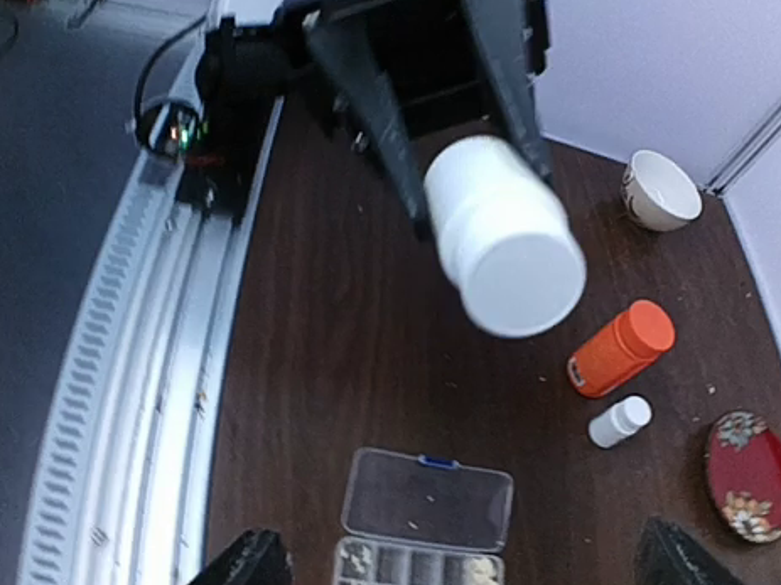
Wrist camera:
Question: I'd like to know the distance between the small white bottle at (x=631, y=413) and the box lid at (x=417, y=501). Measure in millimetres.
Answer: approximately 203 mm

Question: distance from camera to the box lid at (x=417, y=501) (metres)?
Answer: approximately 0.420 m

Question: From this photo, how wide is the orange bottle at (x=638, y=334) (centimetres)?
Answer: approximately 5.5 cm

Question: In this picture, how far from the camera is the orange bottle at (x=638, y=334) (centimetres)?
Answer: approximately 46.8 cm

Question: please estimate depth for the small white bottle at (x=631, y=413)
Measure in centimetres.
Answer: approximately 48.0 cm

